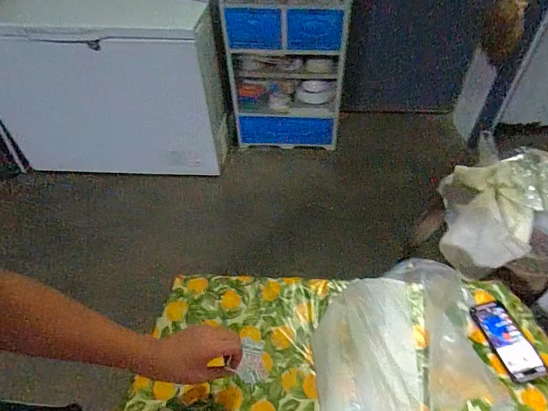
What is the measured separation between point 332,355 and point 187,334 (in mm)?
303

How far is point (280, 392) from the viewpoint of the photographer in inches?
26.50

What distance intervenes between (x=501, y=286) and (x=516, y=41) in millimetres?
1651

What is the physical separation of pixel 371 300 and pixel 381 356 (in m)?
0.11

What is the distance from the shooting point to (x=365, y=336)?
2.350 ft

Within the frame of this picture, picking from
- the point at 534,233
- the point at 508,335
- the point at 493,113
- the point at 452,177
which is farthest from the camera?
the point at 493,113

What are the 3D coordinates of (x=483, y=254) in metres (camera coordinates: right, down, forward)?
(0.607, 0.142, 1.006)

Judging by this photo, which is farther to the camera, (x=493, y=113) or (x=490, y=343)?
(x=493, y=113)

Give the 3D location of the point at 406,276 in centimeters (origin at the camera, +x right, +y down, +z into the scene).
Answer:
(30.3, 16.3, 80.4)

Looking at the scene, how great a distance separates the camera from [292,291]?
2.650ft

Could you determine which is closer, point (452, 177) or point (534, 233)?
point (534, 233)

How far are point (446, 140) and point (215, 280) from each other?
4.546ft

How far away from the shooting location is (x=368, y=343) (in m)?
0.71

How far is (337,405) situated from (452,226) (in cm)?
66.2

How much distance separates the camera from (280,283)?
82.5 centimetres

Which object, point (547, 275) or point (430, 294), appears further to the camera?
point (547, 275)

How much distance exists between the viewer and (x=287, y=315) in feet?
2.53

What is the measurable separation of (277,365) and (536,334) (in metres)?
0.54

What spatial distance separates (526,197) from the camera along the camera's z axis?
937mm

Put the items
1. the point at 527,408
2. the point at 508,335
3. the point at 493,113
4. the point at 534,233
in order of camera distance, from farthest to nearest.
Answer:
the point at 493,113
the point at 534,233
the point at 508,335
the point at 527,408

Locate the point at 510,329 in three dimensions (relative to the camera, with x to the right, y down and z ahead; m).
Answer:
(0.488, 0.256, 0.714)

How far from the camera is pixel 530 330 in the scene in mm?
722

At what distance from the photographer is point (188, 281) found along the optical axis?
84.4 centimetres
